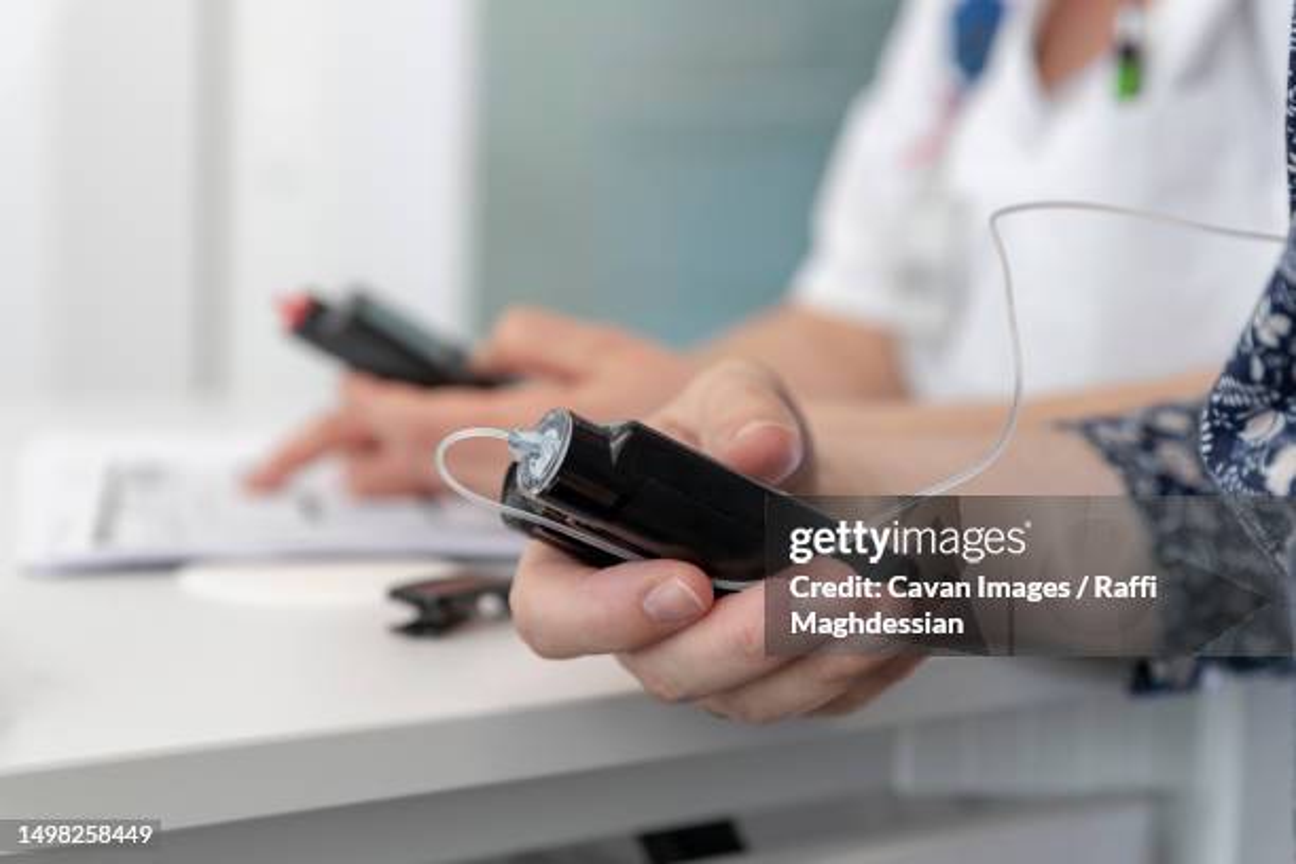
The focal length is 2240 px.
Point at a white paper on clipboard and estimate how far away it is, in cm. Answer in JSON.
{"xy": [214, 511], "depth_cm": 85.7}
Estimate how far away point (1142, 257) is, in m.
0.98
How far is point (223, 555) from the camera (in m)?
0.77
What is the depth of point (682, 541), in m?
0.55
